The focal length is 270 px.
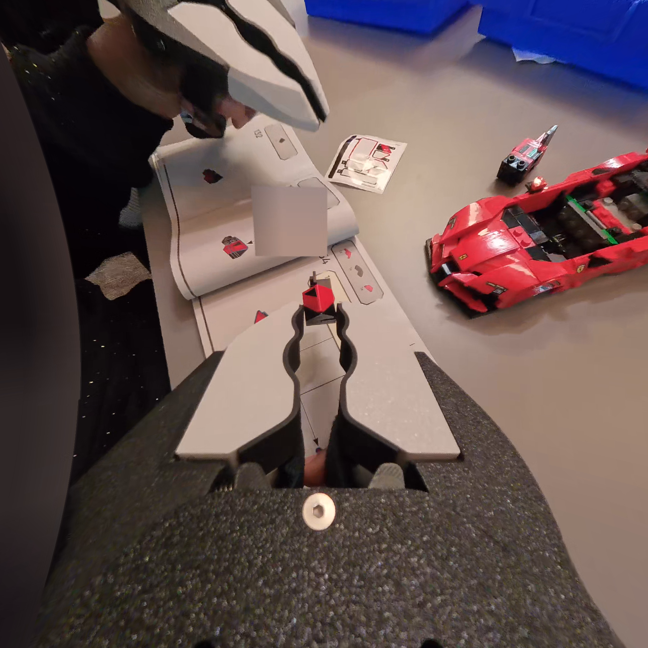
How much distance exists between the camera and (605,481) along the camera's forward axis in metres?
0.129

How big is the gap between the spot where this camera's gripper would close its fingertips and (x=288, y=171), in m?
0.160

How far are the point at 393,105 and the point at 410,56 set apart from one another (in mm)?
91

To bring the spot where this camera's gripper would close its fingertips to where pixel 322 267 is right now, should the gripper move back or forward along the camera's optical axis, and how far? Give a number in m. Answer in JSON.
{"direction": "forward", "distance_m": 0.050}

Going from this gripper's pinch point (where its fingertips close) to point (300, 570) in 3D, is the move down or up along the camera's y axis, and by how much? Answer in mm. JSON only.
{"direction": "down", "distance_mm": 48}

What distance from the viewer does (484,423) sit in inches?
2.79

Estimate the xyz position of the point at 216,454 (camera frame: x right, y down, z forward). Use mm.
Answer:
(-25, 30, 63)

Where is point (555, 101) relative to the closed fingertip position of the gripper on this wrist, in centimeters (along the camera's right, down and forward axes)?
(21.1, -19.3, 10.1)

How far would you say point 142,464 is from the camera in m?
0.061

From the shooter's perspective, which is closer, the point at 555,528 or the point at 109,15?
the point at 555,528

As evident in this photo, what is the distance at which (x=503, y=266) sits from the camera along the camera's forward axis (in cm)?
15.7

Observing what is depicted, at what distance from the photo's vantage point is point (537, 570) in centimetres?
4.6

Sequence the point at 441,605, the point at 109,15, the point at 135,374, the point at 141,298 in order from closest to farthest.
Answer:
the point at 441,605, the point at 135,374, the point at 141,298, the point at 109,15

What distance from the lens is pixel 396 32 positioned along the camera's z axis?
32.5cm

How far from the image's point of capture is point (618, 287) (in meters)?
0.168

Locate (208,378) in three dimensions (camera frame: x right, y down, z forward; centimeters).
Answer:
(-3.6, 1.7, 8.4)

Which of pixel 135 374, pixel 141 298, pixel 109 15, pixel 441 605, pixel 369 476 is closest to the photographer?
pixel 441 605

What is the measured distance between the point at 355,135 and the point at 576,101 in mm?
198

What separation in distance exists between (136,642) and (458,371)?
0.521 feet

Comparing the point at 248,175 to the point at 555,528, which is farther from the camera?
the point at 248,175

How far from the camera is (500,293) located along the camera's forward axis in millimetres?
151

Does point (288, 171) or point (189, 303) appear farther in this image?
point (288, 171)

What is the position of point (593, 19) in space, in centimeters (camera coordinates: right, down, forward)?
(21.5, -24.2, 21.6)

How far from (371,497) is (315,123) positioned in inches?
7.80

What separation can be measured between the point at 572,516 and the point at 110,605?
6.86 inches

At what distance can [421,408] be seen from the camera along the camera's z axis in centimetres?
7.5

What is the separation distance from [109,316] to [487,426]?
9.56 inches
